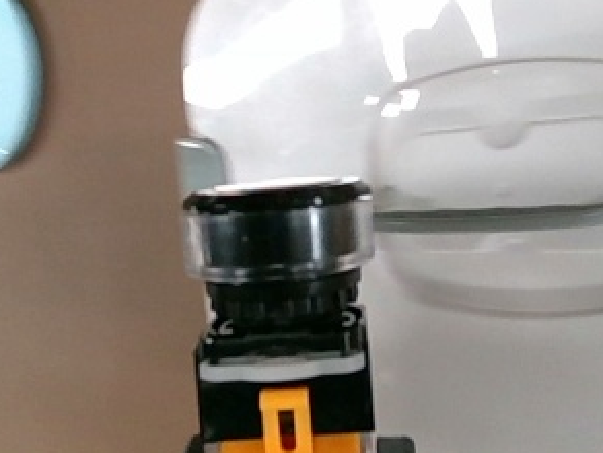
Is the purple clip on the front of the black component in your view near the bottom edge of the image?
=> The clip near the bottom edge is orange, not purple.
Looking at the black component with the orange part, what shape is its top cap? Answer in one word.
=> Round
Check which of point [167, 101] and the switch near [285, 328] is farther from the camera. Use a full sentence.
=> Between point [167, 101] and the switch near [285, 328], the object deeper in the scene is point [167, 101].
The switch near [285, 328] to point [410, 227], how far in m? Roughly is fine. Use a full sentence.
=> The distance separating the switch near [285, 328] and point [410, 227] is roughly 0.19 m.
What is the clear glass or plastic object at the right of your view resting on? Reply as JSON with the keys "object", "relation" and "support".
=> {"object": "clear glass or plastic object", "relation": "on", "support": "white surface"}
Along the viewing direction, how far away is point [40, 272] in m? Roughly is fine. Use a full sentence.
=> Along the camera's viewing axis, point [40, 272] is 0.74 m out.
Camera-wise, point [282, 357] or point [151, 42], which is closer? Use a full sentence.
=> Of point [151, 42] and point [282, 357], the one nearer the lens is point [282, 357].
